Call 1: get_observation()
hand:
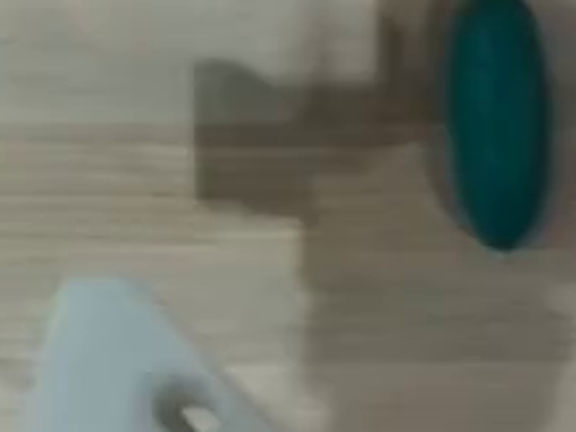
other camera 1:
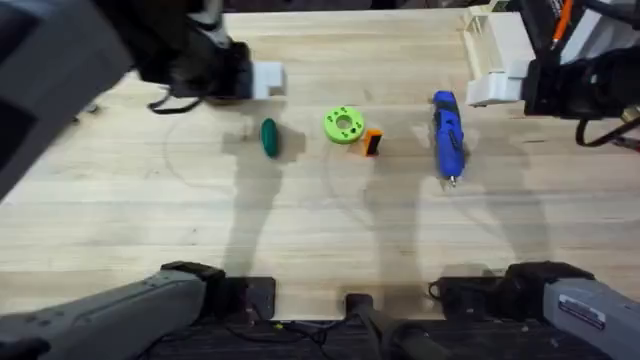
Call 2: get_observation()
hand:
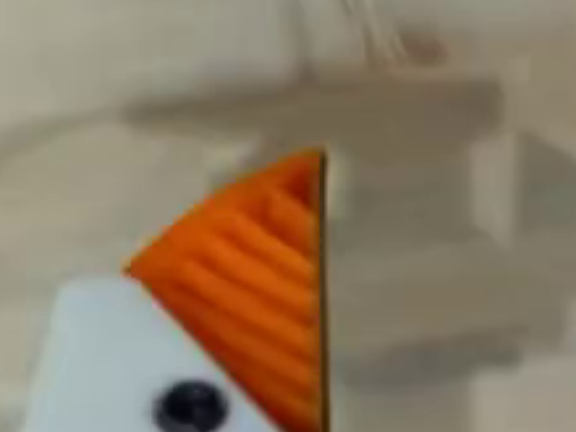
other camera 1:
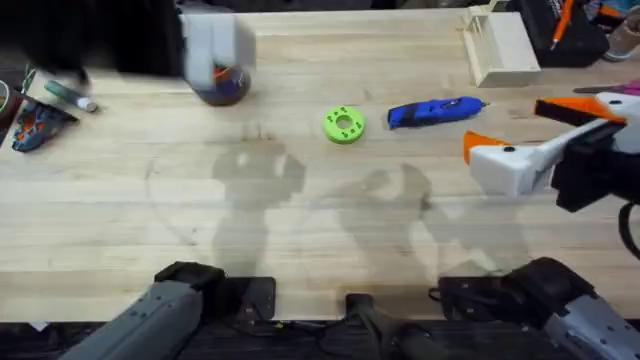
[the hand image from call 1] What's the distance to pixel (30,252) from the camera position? 34.7 cm
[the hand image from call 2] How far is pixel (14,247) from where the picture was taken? 47.8 cm
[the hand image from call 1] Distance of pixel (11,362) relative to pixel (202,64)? 12.9 cm
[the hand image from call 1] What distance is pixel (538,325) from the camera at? 34.7 cm
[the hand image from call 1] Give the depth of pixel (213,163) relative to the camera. 34.3 cm
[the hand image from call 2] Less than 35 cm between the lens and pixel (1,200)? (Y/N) N
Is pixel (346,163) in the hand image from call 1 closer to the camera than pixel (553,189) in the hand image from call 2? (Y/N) Y
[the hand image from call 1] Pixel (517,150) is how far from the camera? 30.5 cm
